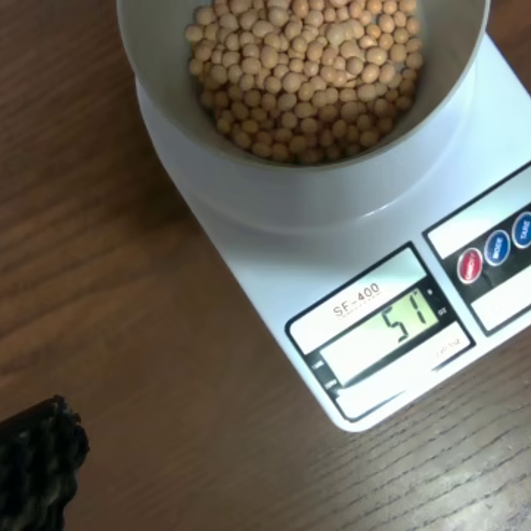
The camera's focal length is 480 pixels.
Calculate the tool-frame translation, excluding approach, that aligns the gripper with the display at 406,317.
Right: 42 mm, down: 42 mm.
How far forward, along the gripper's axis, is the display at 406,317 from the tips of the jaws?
109 mm.
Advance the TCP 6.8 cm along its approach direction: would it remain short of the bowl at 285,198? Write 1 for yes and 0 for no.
1
